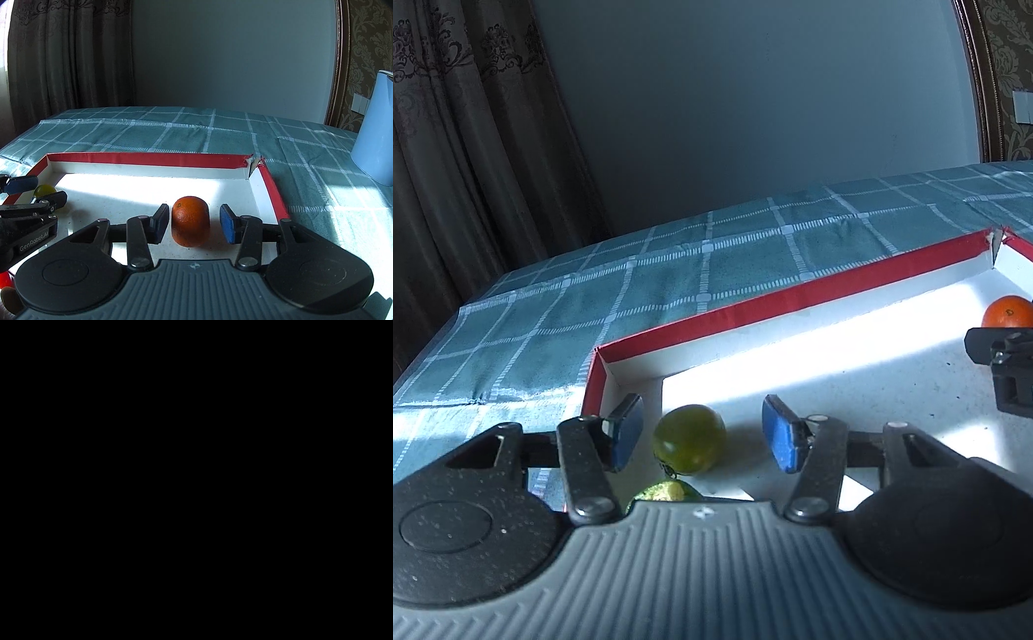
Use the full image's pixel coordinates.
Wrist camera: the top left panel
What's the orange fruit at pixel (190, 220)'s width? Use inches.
1.1 in.
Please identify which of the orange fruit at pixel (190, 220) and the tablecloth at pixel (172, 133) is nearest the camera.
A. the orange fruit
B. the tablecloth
A.
